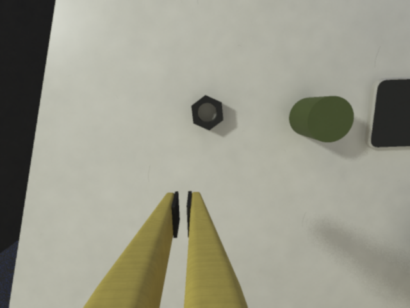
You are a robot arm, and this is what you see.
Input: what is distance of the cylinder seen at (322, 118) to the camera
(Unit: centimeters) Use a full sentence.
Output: The cylinder seen at (322, 118) is at a depth of 21 centimeters.
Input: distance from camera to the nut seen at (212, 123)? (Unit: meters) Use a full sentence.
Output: The nut seen at (212, 123) sits 0.24 meters from the camera.
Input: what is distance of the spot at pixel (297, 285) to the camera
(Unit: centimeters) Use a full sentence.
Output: The spot at pixel (297, 285) has a depth from the camera of 30 centimeters.
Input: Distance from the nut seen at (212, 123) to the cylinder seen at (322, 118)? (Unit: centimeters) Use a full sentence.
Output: The 3D distance between the cylinder seen at (322, 118) and the nut seen at (212, 123) comes to 11 centimeters.
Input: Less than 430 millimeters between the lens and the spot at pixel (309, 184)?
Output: yes
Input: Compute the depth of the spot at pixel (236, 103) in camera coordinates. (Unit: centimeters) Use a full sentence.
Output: Measured from the camera, the spot at pixel (236, 103) is 25 centimeters away.
